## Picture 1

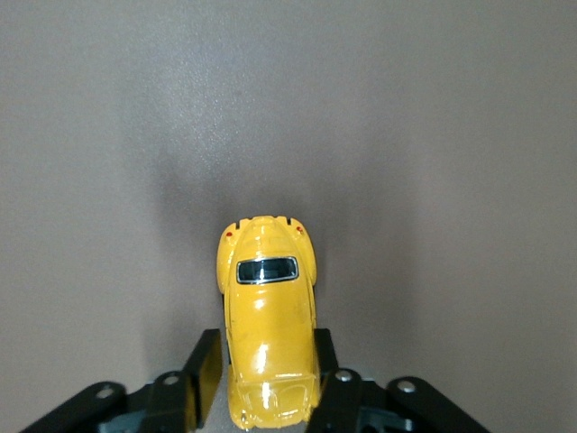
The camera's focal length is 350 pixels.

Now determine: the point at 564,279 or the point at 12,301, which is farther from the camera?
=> Probably the point at 564,279.
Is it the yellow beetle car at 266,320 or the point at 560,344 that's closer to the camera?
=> The yellow beetle car at 266,320 is closer to the camera.
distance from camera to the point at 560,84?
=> About 18.4 cm.
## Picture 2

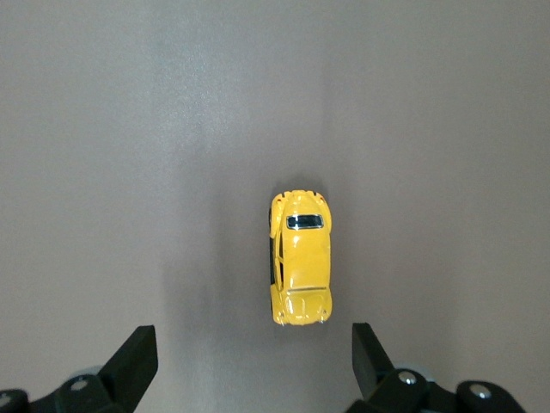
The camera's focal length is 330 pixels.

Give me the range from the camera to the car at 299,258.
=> I'd say 23.7 cm.
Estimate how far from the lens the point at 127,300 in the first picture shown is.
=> It's 17.6 cm away.
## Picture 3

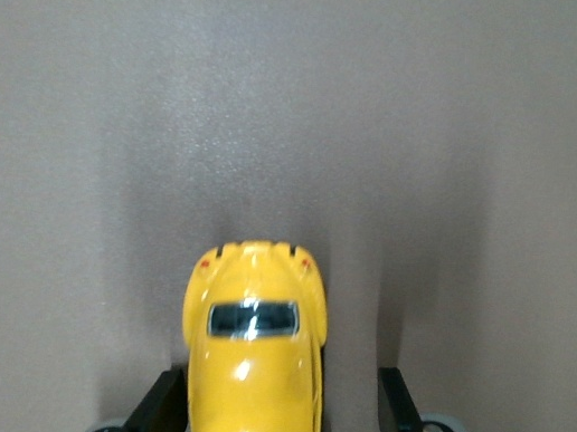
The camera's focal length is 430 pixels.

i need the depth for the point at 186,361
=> Maybe 15.6 cm.
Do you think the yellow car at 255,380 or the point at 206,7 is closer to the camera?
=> The yellow car at 255,380 is in front.
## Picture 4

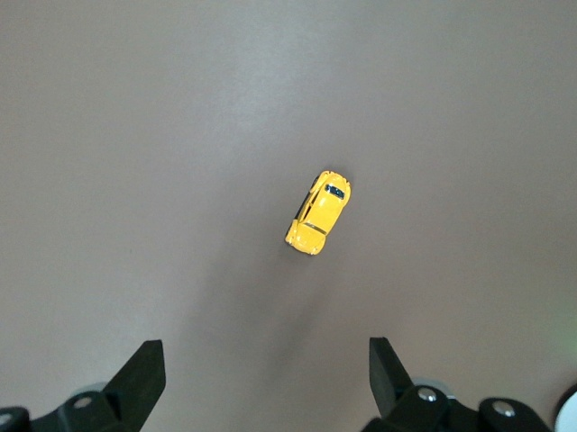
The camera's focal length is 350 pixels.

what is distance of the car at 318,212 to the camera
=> The car at 318,212 sits about 41.4 cm away.
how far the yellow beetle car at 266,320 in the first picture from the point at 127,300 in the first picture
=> The distance is about 7.7 cm.
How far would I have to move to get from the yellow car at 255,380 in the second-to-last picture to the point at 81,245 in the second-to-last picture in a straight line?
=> Straight line: 7.9 cm.
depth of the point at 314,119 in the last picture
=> Close to 42.5 cm.
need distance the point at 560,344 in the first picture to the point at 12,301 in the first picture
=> Around 29.8 cm, point to point.
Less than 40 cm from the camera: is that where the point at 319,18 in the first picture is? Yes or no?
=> Yes
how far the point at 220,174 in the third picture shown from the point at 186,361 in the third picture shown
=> I get 6.8 cm.
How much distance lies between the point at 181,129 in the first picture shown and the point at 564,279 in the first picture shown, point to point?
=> About 22.5 cm.
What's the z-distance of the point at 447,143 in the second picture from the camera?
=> Somewhere near 27.4 cm.
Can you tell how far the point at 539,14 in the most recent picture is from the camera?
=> Approximately 41.9 cm.
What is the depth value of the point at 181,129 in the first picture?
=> Roughly 17.0 cm.
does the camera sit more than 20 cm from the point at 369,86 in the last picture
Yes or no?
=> Yes
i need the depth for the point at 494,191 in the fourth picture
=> That's 45.9 cm.
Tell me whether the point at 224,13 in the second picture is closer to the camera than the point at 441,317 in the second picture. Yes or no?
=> Yes
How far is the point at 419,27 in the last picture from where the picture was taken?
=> Approximately 41.2 cm.
